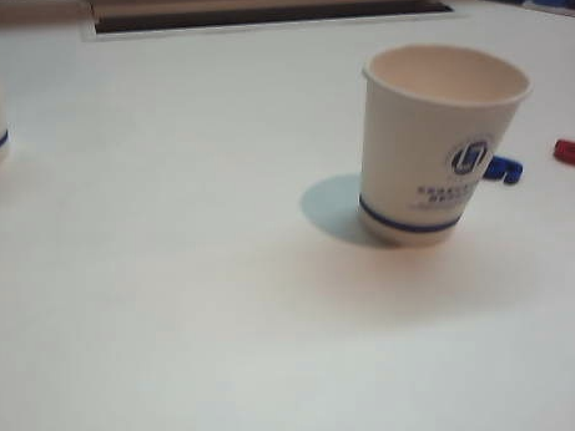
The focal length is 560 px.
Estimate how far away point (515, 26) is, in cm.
56.6
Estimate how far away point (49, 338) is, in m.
0.253
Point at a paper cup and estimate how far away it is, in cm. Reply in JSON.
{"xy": [442, 104], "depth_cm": 24.1}
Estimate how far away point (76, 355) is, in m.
0.246
